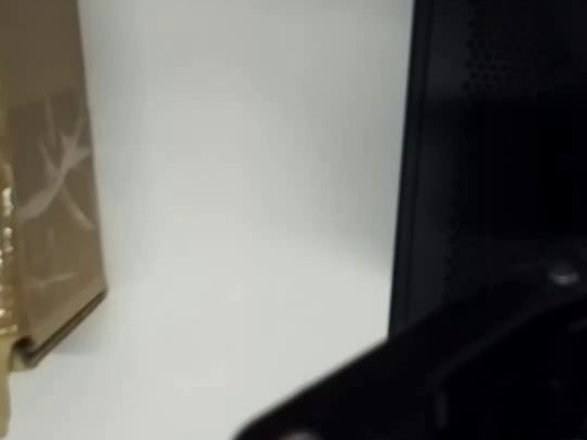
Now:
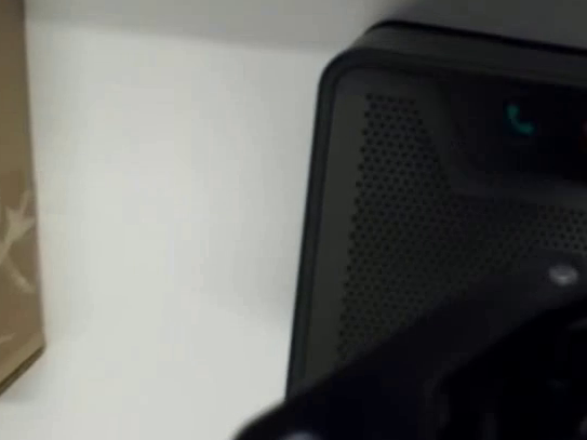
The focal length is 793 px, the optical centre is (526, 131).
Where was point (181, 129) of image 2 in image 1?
[245, 44]
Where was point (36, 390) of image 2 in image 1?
[100, 336]
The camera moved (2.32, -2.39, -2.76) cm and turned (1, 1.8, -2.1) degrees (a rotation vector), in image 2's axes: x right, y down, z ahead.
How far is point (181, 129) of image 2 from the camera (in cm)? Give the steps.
Match in image 1: (245, 44)
Lens distortion: small
Without the rotation = (245, 44) rotated by (-1, -1.8, 2.1) degrees = (220, 46)
Parallax in y = 46 - 129 = -83 px
Pixels from centre = 46 - 131 = -85 px
Depth = (focal length * move down - pixels from centre * move ahead) / parallax = (793 * (-2.39) - (-85) * (-2.76)) / (-83) = (-1895.27 - 234.6) / (-83) = -2129.87 / (-83) = 25.7 cm
